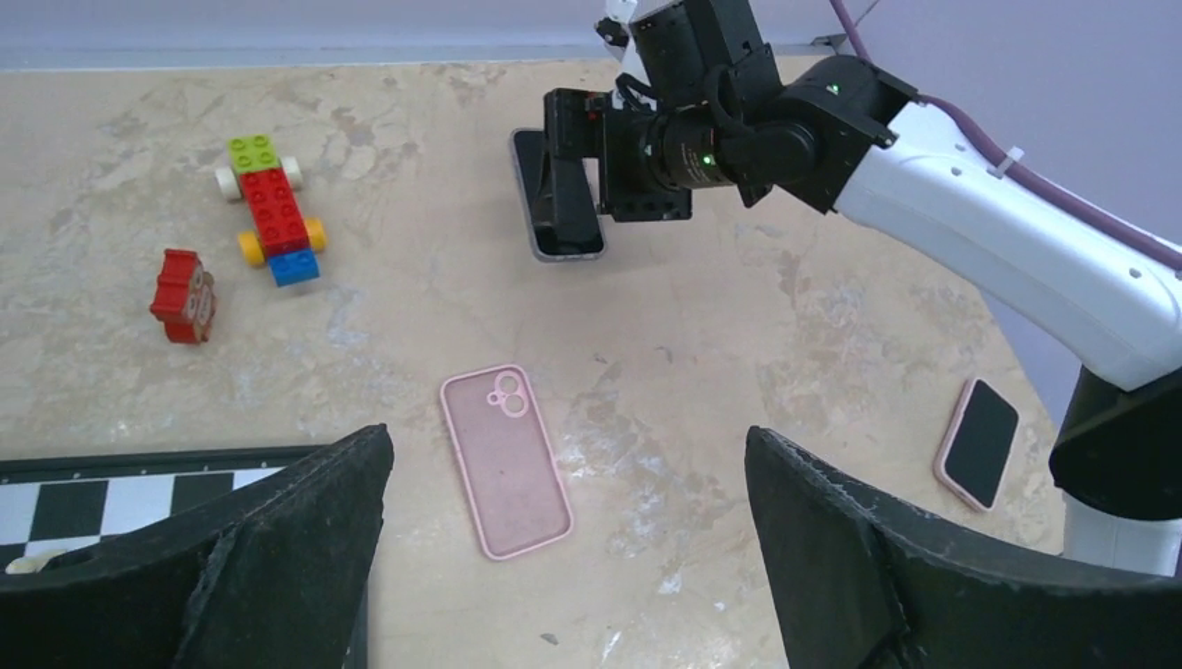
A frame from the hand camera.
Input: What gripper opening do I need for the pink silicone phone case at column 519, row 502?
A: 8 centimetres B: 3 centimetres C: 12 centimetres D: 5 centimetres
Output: A: 8 centimetres
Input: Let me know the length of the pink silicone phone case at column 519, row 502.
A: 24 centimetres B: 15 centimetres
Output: B: 15 centimetres
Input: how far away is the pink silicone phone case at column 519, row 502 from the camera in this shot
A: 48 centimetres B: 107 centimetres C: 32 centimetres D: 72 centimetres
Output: A: 48 centimetres
